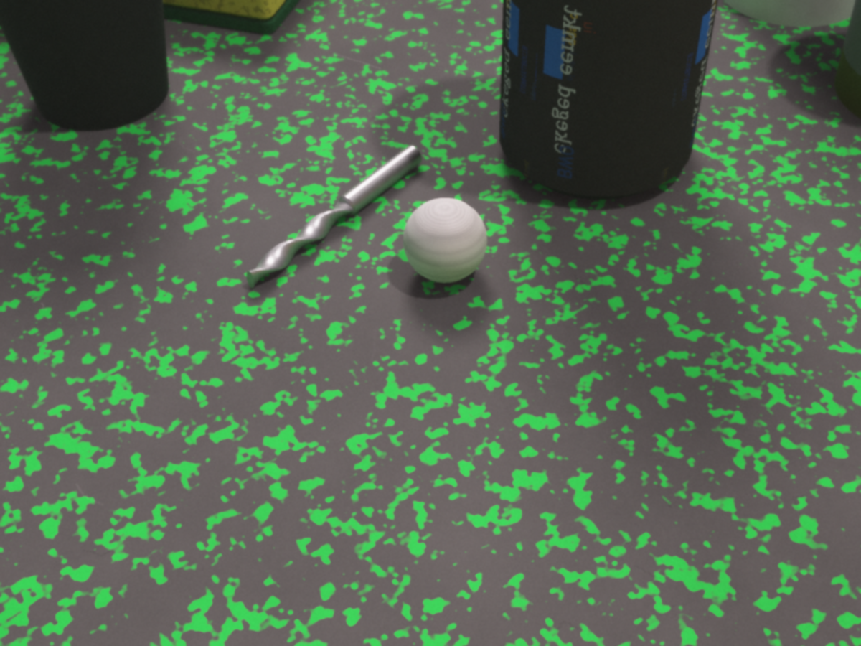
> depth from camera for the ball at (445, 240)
Somewhere near 338 millimeters.
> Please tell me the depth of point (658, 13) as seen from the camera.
That's 330 millimeters.
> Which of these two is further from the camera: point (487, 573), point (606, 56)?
Point (606, 56), I'd say.
